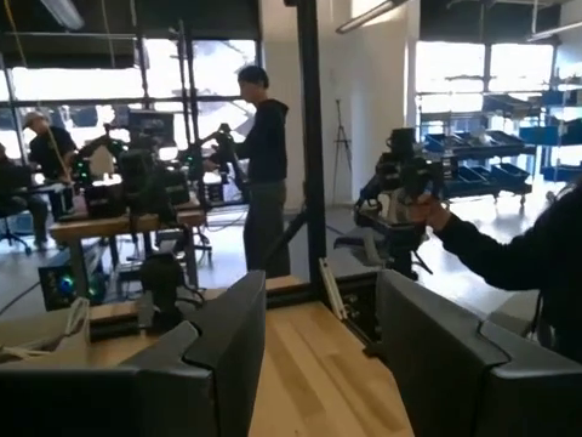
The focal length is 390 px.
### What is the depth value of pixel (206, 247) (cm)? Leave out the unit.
410.2

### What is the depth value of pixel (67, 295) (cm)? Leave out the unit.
244.5

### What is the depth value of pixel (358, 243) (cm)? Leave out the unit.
243.6

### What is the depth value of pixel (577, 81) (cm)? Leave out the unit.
469.9

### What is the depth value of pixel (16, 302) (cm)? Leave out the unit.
303.4

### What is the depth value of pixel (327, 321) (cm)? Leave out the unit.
86.1

